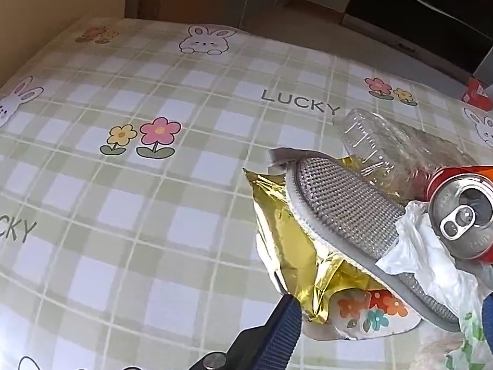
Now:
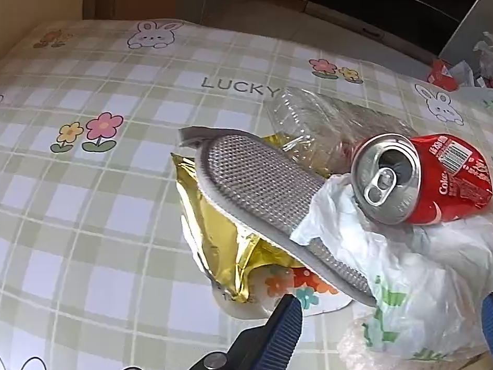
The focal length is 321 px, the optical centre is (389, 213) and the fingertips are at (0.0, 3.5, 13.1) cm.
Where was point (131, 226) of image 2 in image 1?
[196, 239]
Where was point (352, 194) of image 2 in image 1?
[430, 225]
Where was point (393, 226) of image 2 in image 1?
[467, 261]
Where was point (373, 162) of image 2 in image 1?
[453, 198]
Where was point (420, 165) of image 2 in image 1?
out of view
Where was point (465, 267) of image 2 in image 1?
out of view
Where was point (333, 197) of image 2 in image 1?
[417, 228]
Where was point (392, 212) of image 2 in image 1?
[467, 247]
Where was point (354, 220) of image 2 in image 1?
[443, 256]
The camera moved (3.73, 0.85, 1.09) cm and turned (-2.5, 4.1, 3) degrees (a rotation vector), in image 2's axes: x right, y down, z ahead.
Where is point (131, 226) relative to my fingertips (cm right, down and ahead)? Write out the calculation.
In image 1: (196, 239)
Lens distortion: too large to triangulate
Depth by eye: about 17.9 cm
Right of the camera: about -18.9 cm
Down from the camera: about 1.0 cm
From the fingertips = (right, down, depth) - fingertips = (-18.9, 1.0, 17.9) - (0.0, 3.5, 13.1) = (-18.9, -2.5, 4.8) cm
Between the fingers? no
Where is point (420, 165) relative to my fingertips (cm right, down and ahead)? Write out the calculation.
In image 1: out of view, so can't triangulate
Depth by eye: about 17.8 cm
Right of the camera = (x - centre x) * depth / focal length = (420 - 389) * 17.8 / 321 = 1.7 cm
Down from the camera = (y - centre y) * depth / focal length = (165 - 213) * 17.8 / 321 = -2.7 cm
From the fingertips = (right, down, depth) - fingertips = (1.7, -2.7, 17.8) - (0.0, 3.5, 13.1) = (1.7, -6.2, 4.7) cm
Between the fingers? no
